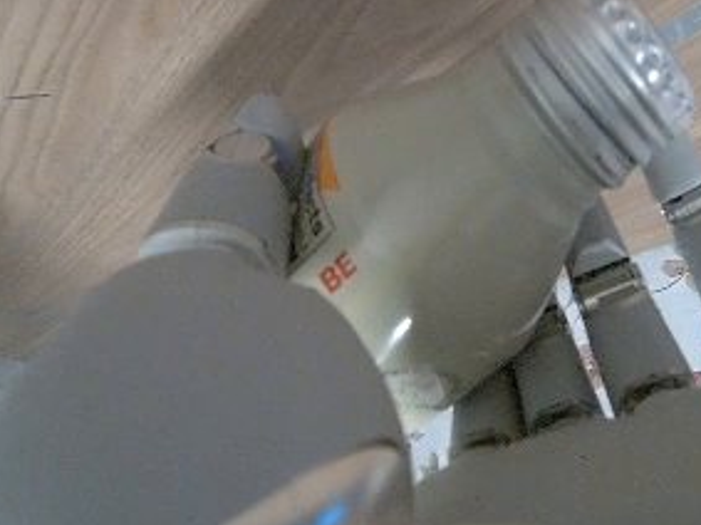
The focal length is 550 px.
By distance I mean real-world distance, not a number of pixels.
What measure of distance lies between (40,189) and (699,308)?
49.5 cm

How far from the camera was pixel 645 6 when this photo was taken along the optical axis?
0.212 meters

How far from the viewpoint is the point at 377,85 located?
0.866 ft

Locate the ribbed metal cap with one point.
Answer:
[605,63]

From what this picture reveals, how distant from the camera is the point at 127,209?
385mm

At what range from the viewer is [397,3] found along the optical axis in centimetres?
21.8

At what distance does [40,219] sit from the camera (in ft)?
1.305

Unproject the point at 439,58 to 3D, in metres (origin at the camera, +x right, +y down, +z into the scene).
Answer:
(0.041, -0.084, 0.245)

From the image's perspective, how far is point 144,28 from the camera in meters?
0.235

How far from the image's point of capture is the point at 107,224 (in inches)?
15.99

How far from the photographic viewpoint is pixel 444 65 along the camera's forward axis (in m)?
0.249

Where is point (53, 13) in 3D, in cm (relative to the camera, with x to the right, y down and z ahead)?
(-10.8, -8.5, 23.1)
